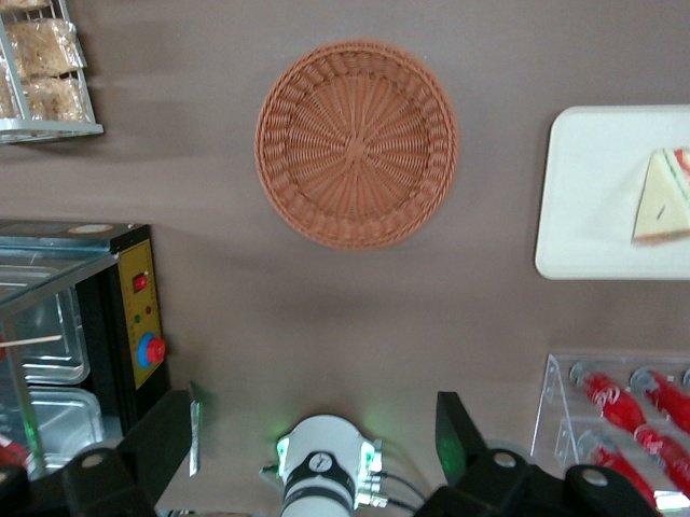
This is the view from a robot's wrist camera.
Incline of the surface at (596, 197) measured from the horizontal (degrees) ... 1 deg
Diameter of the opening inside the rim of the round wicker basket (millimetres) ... 274 mm
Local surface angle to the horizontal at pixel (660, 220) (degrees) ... 1 deg
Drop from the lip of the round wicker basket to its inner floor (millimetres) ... 47 mm
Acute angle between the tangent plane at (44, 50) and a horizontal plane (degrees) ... 2 deg
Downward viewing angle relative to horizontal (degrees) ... 73 deg
